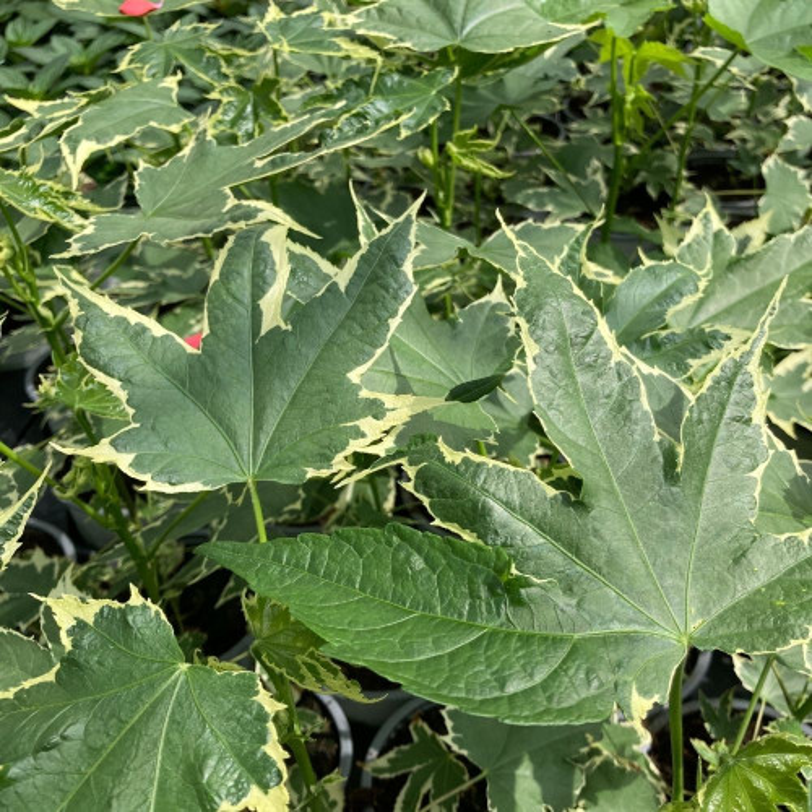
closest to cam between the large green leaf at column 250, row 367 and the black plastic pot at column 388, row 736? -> large green leaf
